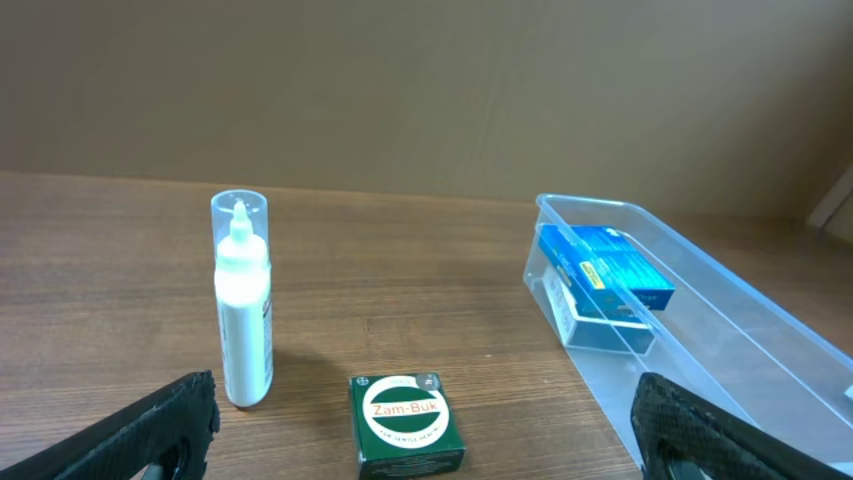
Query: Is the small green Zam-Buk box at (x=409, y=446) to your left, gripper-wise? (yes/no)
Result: Yes
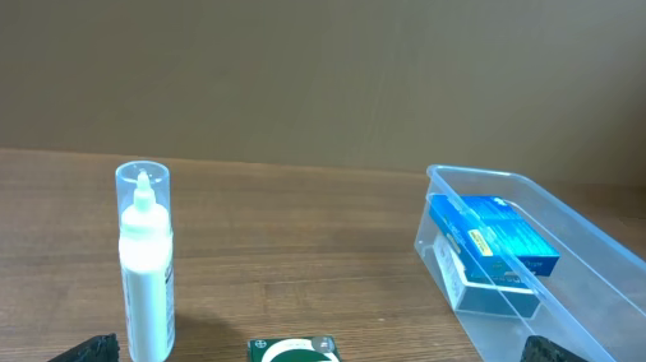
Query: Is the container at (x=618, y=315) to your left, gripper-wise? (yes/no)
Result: No
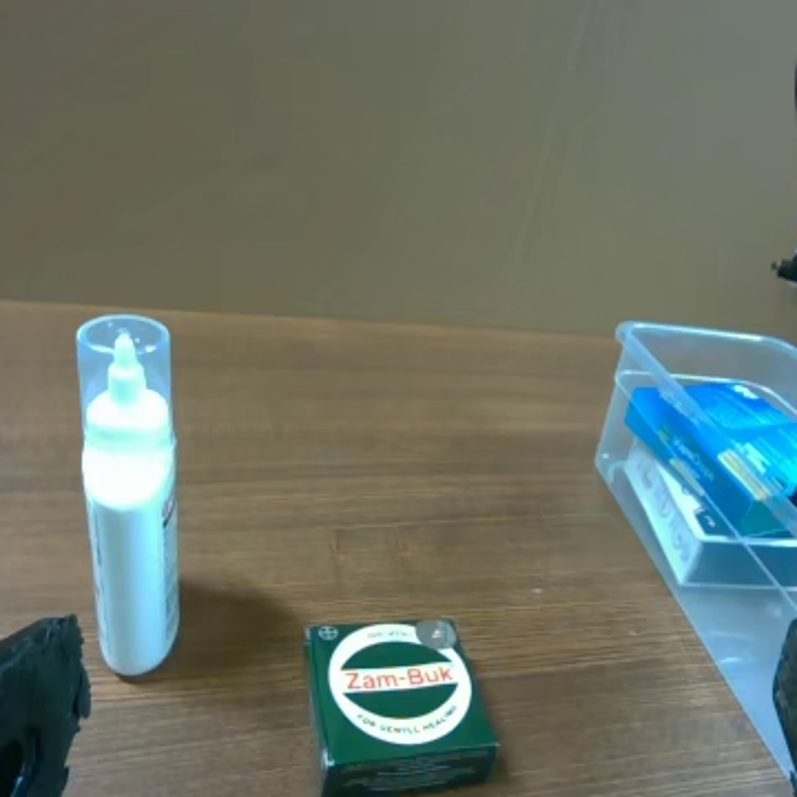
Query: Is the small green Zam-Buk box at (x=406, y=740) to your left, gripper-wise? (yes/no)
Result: Yes
